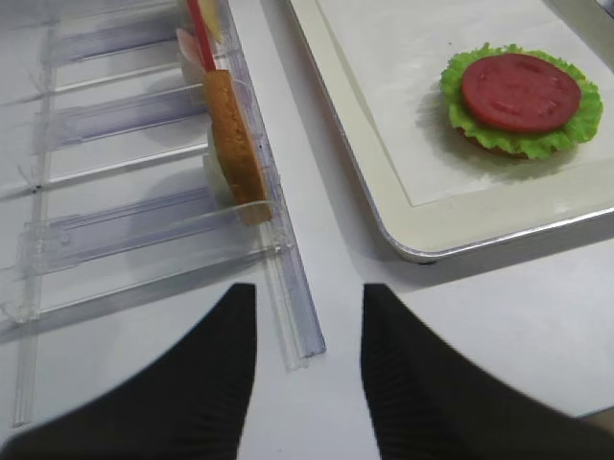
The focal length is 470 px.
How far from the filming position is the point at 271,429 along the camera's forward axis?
0.257 m

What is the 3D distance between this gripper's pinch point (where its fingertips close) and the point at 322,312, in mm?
176

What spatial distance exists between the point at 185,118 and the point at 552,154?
0.287m

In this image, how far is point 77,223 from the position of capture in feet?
1.121

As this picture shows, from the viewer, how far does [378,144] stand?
14.32 inches

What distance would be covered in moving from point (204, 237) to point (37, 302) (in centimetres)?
11.3

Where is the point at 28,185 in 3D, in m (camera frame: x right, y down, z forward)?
(-0.215, -0.017, 0.364)

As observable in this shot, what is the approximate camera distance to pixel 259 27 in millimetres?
457

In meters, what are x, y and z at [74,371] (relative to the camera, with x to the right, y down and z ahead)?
(-0.139, 0.097, 0.282)

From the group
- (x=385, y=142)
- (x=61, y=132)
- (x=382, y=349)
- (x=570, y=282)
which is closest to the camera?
(x=382, y=349)

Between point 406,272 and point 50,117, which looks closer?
point 406,272

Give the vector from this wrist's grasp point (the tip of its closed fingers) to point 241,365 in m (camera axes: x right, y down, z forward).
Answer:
(-0.015, 0.005, -0.023)

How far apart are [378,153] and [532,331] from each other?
6.27 inches

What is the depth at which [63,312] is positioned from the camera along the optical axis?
30.4 cm

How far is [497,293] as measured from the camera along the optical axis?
11.52 inches

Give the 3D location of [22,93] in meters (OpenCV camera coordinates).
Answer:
(-0.256, -0.103, 0.425)

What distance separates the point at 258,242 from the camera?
0.323 m

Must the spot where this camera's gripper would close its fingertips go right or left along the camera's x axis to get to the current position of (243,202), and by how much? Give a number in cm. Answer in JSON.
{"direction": "left", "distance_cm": 3.9}

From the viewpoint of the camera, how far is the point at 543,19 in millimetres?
432

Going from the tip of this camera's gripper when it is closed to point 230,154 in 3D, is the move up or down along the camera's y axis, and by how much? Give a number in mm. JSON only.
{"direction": "up", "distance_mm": 57}

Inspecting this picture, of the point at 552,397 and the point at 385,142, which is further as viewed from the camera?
the point at 385,142

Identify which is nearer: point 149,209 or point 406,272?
point 406,272

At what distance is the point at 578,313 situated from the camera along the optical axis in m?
0.283

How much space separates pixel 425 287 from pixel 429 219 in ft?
0.161

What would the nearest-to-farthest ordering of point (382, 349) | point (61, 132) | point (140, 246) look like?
point (382, 349), point (140, 246), point (61, 132)

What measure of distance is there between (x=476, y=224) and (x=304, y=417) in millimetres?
166

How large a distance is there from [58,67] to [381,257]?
13.79 inches
